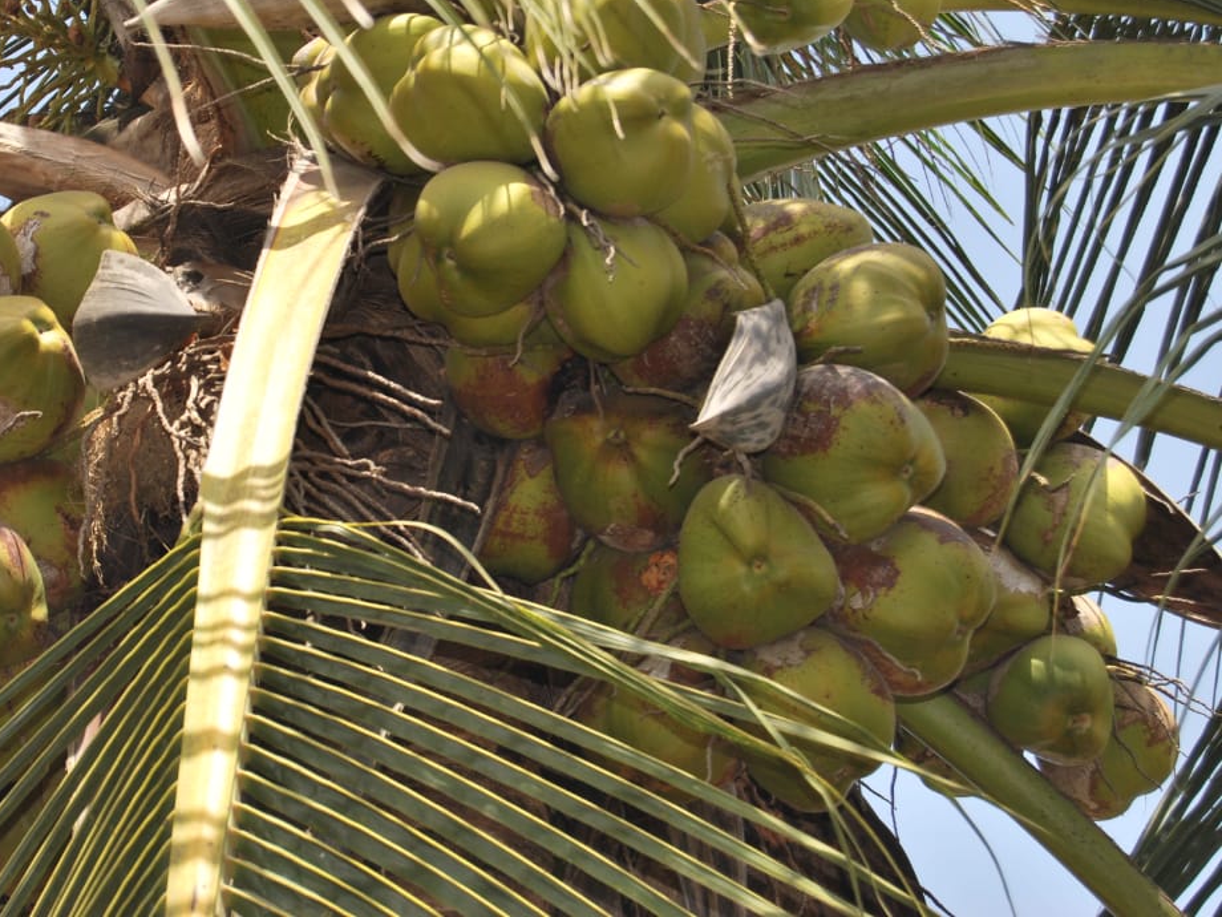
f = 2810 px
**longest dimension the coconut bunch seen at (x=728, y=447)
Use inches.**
approximately 51.8 in

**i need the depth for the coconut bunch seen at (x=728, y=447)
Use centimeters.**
approximately 325.3 cm

